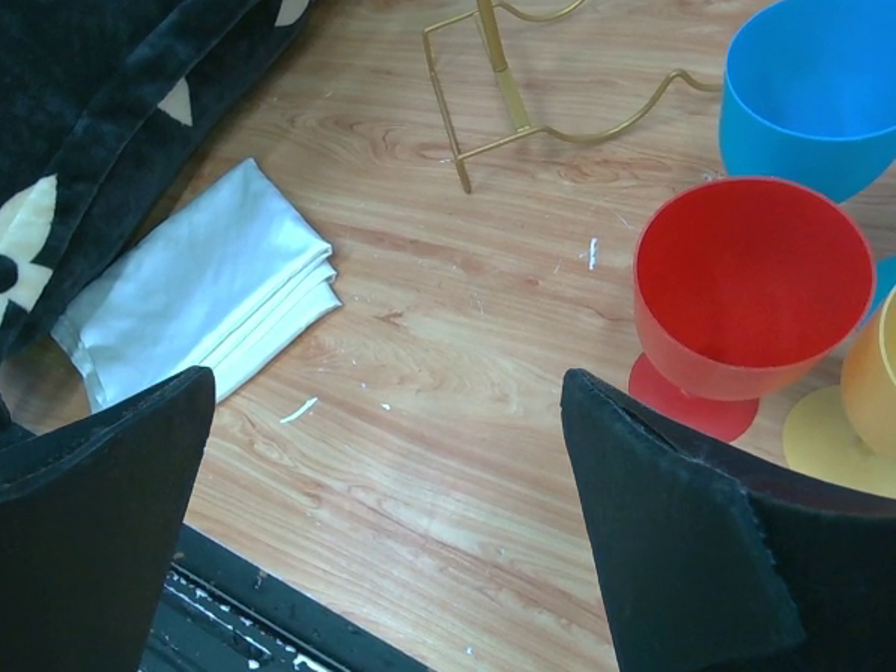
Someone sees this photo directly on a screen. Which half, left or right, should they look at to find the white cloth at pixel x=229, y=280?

left

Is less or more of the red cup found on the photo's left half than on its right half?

less

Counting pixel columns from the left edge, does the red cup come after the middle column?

yes

